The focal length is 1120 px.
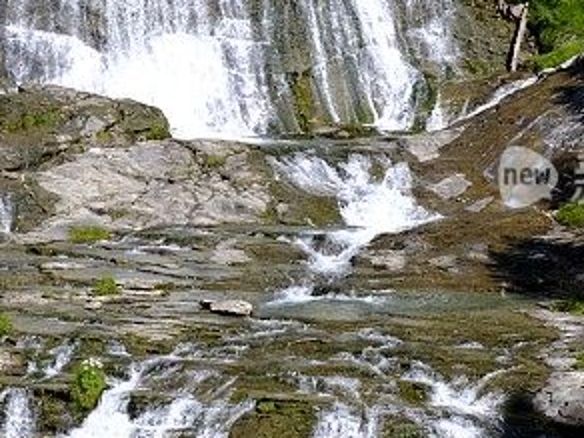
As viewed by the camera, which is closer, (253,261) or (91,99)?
(253,261)

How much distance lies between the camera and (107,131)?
1117 inches

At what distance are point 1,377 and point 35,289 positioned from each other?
4.51 m

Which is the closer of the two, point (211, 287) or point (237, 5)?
point (211, 287)

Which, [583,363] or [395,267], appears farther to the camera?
[395,267]

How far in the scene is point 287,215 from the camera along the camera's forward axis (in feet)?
90.7

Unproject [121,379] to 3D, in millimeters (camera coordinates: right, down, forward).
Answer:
(-2611, 2438, 17000)

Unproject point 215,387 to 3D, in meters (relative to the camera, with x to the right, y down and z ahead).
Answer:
(-1.17, 2.50, 16.82)

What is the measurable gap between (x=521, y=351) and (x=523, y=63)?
766 inches

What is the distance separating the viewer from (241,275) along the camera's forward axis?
23.4 meters

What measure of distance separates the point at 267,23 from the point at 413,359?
20.3m

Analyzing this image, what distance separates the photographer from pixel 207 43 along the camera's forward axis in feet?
117

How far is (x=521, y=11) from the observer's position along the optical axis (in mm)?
37916

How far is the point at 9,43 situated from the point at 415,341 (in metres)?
19.3

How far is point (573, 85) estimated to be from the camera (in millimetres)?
32035

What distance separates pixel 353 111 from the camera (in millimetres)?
35338

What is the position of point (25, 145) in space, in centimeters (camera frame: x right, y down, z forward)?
(-660, -183, 2717)

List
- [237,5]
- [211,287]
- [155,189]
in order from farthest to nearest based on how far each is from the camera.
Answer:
[237,5]
[155,189]
[211,287]

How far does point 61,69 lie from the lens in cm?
3368

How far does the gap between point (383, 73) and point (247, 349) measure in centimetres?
1944

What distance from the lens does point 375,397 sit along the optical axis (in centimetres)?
1665

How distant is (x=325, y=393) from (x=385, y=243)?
9.78 metres

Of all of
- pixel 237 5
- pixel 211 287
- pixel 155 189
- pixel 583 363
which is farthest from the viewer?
pixel 237 5
